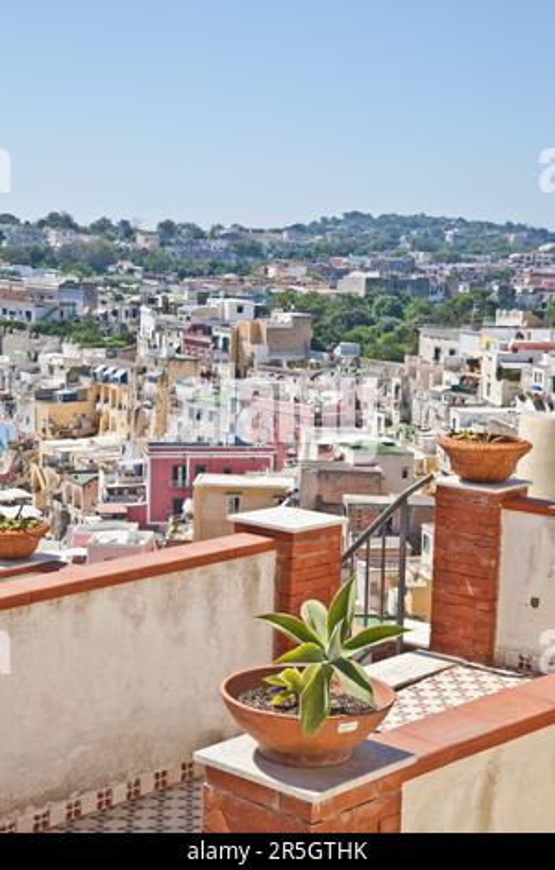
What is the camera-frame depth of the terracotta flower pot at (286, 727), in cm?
250.0
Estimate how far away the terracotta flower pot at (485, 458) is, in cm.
442.2
